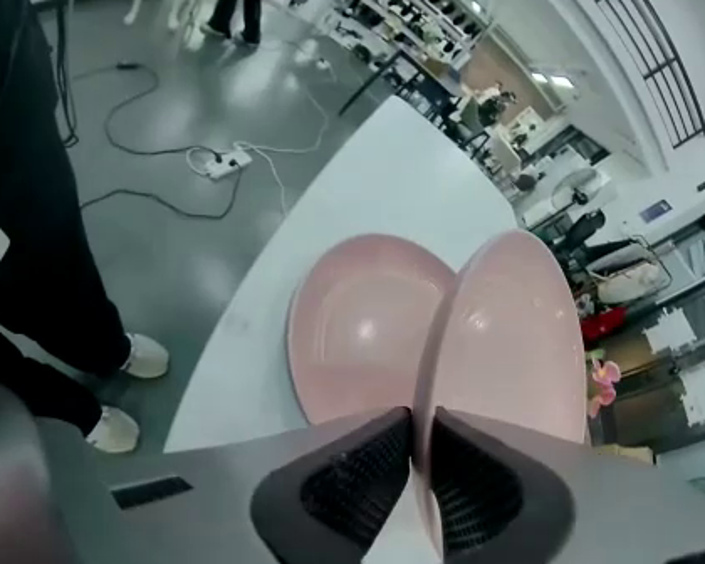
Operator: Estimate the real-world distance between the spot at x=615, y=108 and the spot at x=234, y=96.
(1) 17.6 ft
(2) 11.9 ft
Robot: (1) 17.6 ft
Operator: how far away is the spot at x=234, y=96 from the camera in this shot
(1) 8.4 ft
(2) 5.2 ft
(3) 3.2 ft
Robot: (2) 5.2 ft
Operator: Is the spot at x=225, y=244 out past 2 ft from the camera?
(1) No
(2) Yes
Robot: (2) Yes
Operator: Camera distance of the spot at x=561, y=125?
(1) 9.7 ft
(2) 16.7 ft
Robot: (2) 16.7 ft
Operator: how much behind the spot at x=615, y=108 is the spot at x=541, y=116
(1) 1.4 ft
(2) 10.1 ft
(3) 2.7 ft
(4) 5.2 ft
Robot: (2) 10.1 ft
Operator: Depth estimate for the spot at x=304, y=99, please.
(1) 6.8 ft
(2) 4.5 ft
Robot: (1) 6.8 ft
